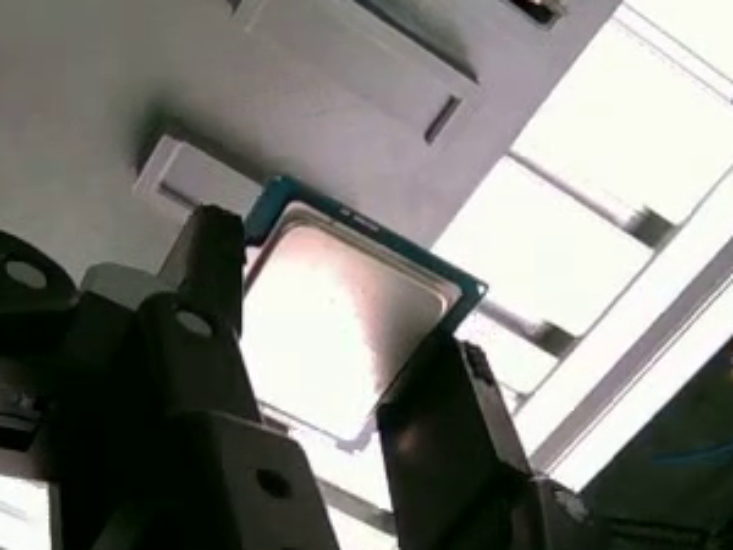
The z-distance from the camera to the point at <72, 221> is 24.6 cm.
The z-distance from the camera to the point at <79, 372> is 10.6 cm.
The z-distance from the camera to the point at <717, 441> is 137.3 cm.
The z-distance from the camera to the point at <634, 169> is 26.1 cm.
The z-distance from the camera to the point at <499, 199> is 26.0 cm.
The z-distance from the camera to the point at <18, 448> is 10.5 cm.
